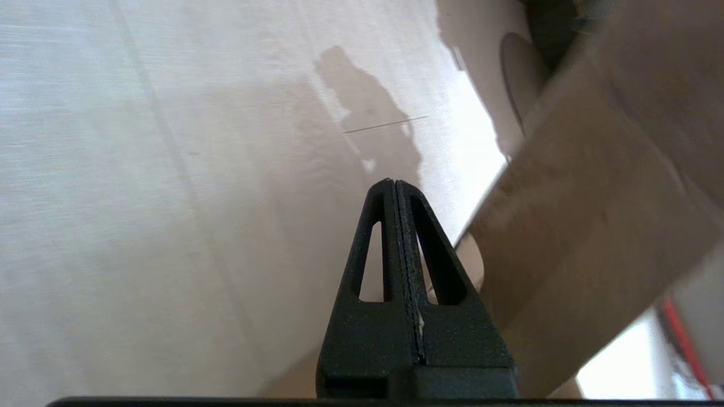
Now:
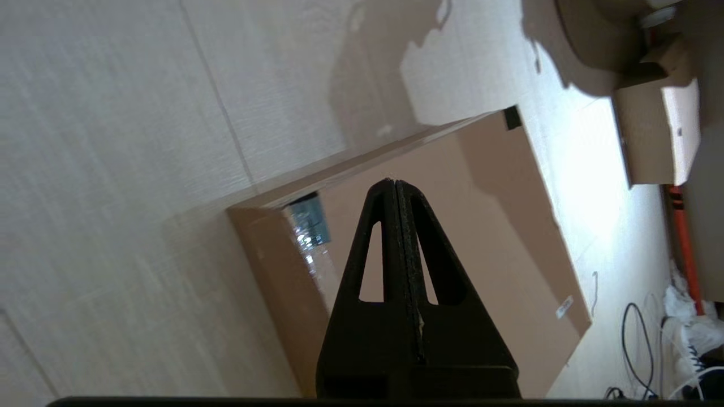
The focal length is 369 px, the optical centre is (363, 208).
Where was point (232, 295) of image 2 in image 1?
out of view
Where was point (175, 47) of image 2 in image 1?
[147, 205]
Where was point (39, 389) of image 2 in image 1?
out of view
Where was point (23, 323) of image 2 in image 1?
out of view
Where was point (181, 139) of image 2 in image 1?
[152, 312]
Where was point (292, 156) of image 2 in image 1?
[282, 308]
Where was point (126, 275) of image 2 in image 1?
out of view
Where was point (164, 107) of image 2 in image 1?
[133, 276]
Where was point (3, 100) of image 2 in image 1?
out of view
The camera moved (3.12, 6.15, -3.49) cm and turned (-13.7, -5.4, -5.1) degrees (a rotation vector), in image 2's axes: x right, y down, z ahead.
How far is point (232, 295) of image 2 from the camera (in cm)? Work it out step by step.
In image 1: out of view, so can't triangulate
Depth ≈ 35.9 cm
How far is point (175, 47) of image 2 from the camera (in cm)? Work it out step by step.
In image 1: (147, 205)
Lens distortion: small
Corrected for the turn = (147, 205) rotated by (13.7, 5.4, 5.1) degrees = (190, 100)
Shift in y = 100 - 47 = 53 px
Pixels from centre = 100 - 208 = -108 px
Depth = (focal length * move down - pixels from centre * move ahead) / shift = (369 * 6.15 - (-108) * (-3.49)) / 53 = (2269.35 - 376.92) / 53 = 1892.43 / 53 = 35.7 cm
